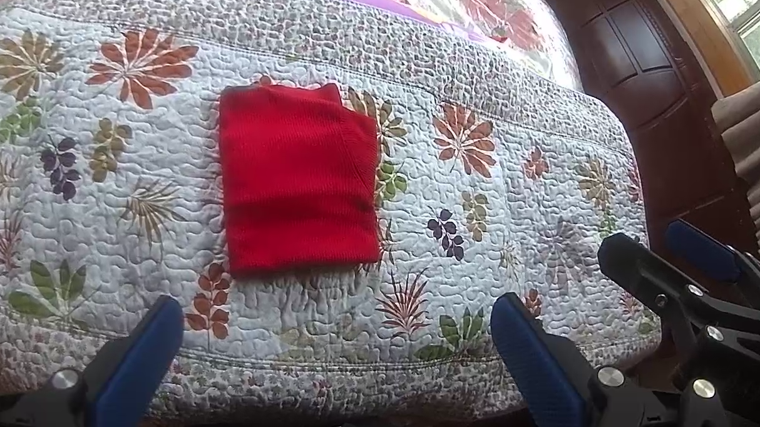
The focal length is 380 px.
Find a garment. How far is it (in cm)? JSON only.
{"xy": [300, 158], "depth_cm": 52.9}
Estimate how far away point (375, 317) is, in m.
0.513
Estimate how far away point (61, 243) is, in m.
0.393
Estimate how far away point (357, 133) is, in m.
0.568
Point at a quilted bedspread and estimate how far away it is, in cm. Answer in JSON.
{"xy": [56, 194], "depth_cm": 40.6}
